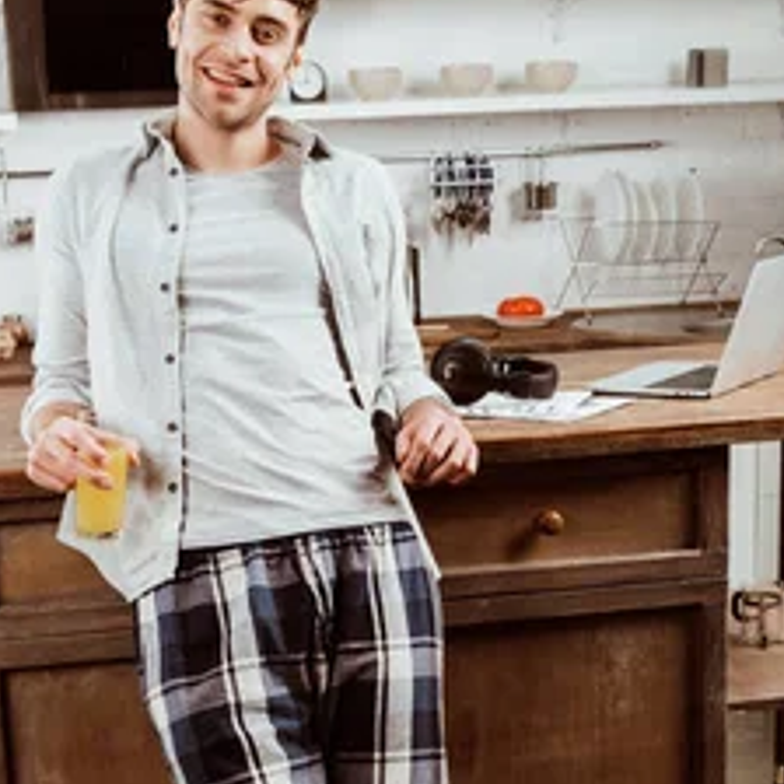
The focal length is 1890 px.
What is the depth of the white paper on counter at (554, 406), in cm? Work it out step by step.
Edge pixels: (471, 406), (622, 406)
True size ≈ 22.2 cm
Size in the image = 622 - 471 = 151 px
Distance = focal length * true size / size in the image = 1890 * 22.2 / 151 = 277.9 cm
